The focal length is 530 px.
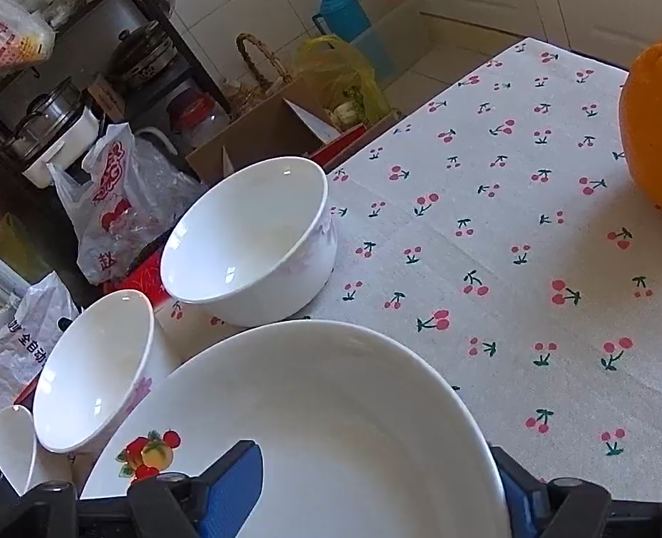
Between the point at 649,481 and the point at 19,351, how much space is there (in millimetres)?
938

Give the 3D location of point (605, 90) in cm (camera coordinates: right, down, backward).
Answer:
(18.3, -12.7, -31.6)

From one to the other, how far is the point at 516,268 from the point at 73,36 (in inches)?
64.56

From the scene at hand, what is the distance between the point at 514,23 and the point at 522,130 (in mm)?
1173

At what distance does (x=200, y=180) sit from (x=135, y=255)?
0.23 meters

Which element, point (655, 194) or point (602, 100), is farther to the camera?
point (602, 100)

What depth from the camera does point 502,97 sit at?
1.184ft

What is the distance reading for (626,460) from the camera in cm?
17.9

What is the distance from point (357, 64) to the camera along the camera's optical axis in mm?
1267

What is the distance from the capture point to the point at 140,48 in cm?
136.5

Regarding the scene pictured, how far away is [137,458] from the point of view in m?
0.18

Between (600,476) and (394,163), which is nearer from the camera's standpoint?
(600,476)

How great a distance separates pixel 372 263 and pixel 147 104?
1257 millimetres

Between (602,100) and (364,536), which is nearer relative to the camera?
(364,536)

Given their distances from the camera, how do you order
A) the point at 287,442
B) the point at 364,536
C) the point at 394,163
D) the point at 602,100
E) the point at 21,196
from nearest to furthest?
1. the point at 364,536
2. the point at 287,442
3. the point at 602,100
4. the point at 394,163
5. the point at 21,196

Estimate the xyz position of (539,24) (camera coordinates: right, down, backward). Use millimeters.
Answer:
(513, -640, -1191)

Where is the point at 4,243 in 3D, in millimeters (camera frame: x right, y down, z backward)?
(-867, -92, -1230)

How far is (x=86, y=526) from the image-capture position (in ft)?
0.27

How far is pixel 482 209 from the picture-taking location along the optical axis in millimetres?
301

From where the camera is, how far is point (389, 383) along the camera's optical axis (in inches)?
5.85

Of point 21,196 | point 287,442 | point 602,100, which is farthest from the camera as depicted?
point 21,196

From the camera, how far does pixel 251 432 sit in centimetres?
17.6

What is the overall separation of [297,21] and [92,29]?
686 mm
